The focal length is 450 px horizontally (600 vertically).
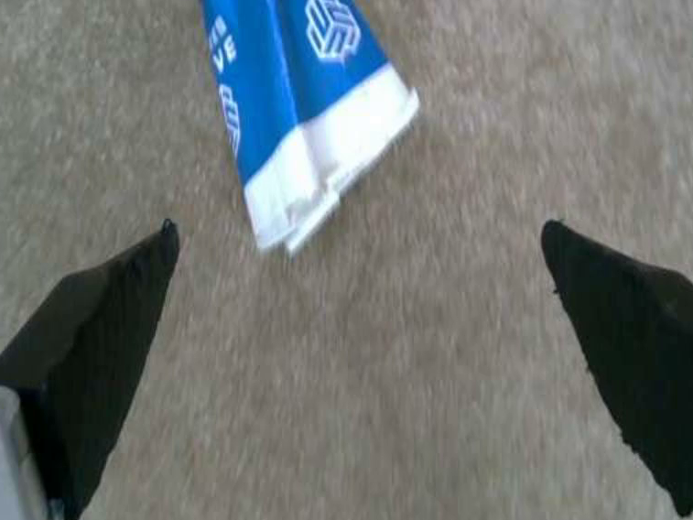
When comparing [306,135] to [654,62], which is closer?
[306,135]

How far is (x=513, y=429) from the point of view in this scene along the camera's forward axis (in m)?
0.21

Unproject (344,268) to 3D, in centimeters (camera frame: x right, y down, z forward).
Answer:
(-0.1, 0.3, 20.2)

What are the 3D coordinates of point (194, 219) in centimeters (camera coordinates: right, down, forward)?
(-6.8, -1.4, 19.3)

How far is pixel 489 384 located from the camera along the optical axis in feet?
0.69

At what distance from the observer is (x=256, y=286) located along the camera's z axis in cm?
19.6

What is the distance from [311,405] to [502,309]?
9.4 centimetres

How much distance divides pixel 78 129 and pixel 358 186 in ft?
0.41

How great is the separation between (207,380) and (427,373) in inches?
3.88

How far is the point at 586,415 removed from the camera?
0.708 feet

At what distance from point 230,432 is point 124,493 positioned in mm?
48

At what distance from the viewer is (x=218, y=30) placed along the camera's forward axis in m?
0.18

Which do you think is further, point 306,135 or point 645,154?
point 645,154

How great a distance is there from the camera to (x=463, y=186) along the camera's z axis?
212 millimetres

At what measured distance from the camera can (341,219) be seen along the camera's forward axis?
203 millimetres

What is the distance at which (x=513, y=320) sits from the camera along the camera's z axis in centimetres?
21.2
